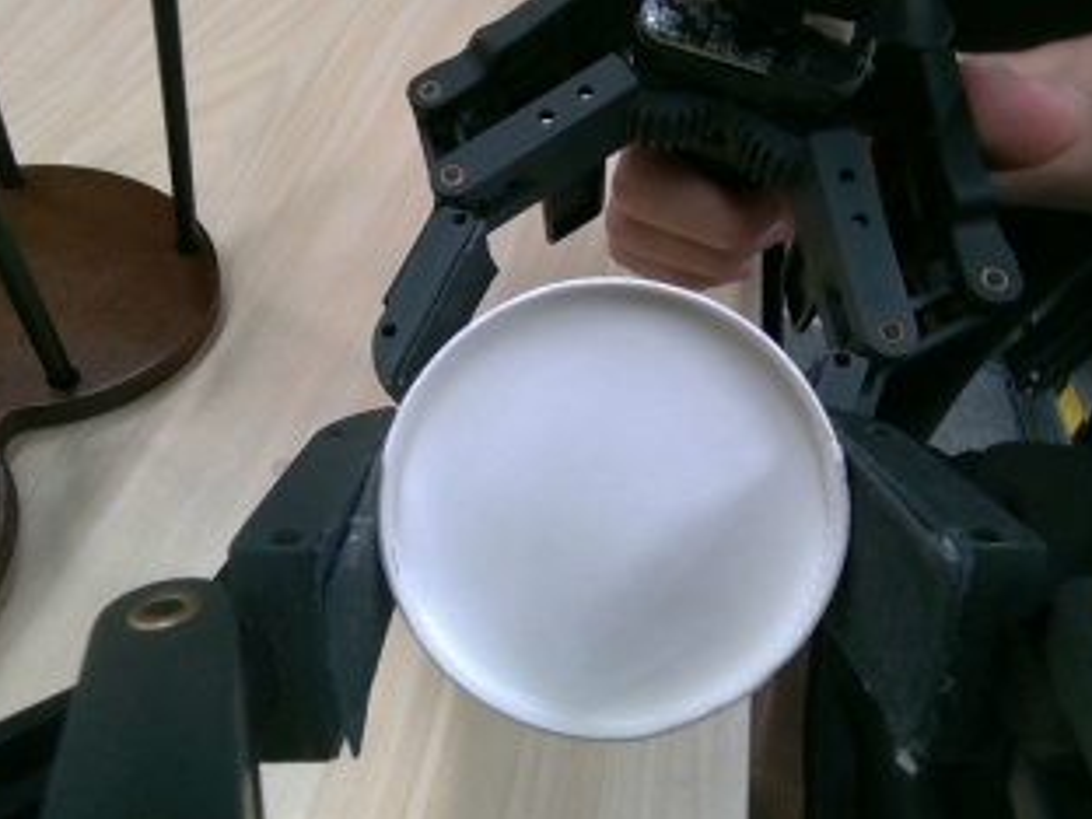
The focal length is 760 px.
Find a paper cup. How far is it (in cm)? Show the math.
Location: (614, 484)
Opposite edges: (383, 507), (845, 507)
Apparent span = 845 - 383 = 462 px
Real span ≈ 5.1 cm
Depth = focal length · real span / apparent span = 760 · 5.1 / 462 = 8.4 cm
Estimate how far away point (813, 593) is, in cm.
8.3
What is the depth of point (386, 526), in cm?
8.4
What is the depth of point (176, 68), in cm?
20.6
